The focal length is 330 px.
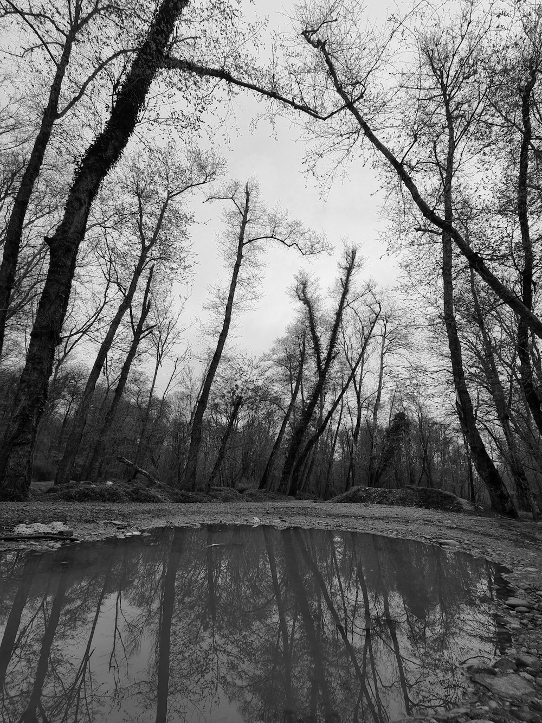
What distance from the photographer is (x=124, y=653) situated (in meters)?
1.88

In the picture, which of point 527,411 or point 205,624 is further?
point 527,411

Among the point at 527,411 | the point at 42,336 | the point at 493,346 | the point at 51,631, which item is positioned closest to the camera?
the point at 51,631

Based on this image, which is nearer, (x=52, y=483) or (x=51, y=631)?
(x=51, y=631)

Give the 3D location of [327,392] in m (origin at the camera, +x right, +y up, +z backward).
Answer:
(3.91, -2.15, -23.23)

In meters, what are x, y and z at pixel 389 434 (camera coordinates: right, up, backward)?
(9.14, -5.65, -25.72)

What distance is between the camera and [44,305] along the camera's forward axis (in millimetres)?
6184

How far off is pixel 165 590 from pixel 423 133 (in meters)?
8.34

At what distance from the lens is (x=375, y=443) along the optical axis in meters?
33.7

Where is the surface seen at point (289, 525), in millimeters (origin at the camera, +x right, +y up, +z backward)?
(368, -3235, -6566)

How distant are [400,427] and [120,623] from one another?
25616 millimetres

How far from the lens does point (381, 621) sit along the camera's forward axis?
256 cm

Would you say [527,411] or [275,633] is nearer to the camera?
[275,633]

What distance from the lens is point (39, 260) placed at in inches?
529

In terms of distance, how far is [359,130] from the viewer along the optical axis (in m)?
6.77

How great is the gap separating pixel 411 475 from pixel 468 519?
30033mm

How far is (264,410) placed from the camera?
28.2 m

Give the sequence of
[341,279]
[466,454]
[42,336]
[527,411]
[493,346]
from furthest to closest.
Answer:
[466,454] > [341,279] > [527,411] > [493,346] > [42,336]

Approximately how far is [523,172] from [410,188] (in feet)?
13.4

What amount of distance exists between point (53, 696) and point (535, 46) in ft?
36.4

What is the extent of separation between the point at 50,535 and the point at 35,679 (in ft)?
9.38

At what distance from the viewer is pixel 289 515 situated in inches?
321

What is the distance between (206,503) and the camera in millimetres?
9836
